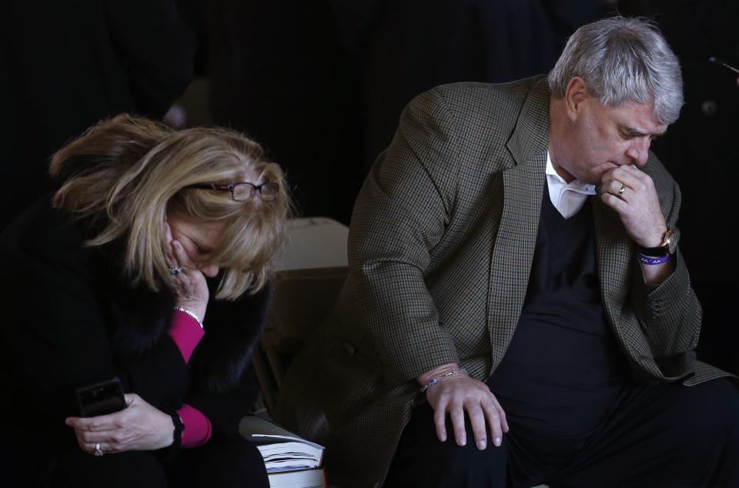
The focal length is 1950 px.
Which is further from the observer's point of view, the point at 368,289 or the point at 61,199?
the point at 368,289

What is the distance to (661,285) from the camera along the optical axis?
466 cm

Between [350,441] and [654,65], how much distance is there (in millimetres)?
1148

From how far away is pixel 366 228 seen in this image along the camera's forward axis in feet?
15.0

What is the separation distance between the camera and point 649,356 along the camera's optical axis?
4840 mm

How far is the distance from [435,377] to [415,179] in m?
0.52

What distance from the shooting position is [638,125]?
14.9 ft

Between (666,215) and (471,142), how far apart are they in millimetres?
612

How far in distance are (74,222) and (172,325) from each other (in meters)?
0.49

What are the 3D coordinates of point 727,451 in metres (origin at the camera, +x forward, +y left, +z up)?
(4.68, -0.86, -0.50)

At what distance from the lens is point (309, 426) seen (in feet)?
16.3

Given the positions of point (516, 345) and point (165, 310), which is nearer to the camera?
point (165, 310)

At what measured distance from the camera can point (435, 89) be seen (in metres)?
4.78

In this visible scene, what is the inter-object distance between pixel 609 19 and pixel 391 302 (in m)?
0.91

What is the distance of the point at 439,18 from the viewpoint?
687cm

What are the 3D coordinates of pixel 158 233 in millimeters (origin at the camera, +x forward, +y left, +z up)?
(3770, 408, 20)

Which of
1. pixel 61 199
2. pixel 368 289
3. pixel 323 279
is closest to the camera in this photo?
pixel 61 199

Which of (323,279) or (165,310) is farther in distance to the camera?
(323,279)

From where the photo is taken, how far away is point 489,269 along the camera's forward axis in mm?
4547

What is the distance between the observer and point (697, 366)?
16.0 feet

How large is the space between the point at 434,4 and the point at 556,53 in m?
0.56

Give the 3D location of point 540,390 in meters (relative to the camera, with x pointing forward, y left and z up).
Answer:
(4.66, -0.41, -0.35)

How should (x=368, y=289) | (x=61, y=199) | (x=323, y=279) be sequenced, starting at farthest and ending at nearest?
(x=323, y=279) > (x=368, y=289) > (x=61, y=199)
